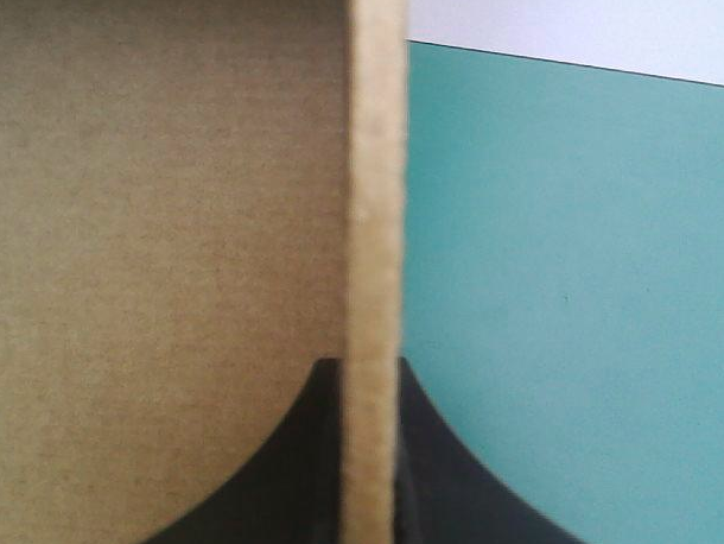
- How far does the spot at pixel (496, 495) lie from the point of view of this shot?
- 2.9 inches
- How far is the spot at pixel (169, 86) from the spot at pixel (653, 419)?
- 14.7 inches
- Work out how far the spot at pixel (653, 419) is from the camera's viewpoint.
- 15.6 inches
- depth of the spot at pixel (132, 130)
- 5.9 inches
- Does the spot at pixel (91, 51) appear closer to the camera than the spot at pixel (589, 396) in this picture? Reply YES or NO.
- YES
